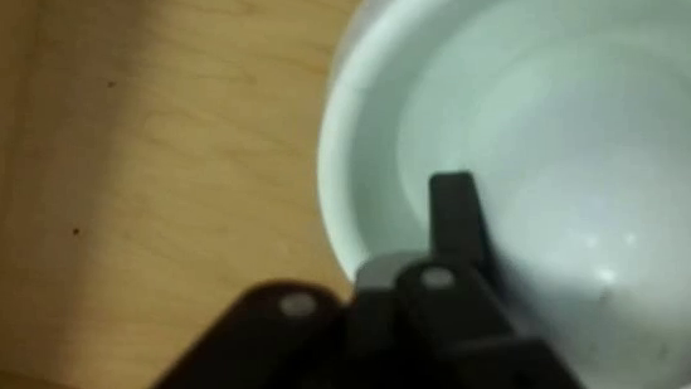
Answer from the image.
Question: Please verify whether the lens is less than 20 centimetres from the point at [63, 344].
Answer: No.

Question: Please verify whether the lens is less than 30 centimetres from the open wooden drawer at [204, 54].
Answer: No.

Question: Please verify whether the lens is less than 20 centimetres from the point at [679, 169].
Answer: Yes.

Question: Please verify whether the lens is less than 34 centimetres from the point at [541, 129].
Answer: Yes.

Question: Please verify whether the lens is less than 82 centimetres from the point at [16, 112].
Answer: Yes.

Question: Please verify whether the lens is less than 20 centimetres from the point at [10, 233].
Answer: No.

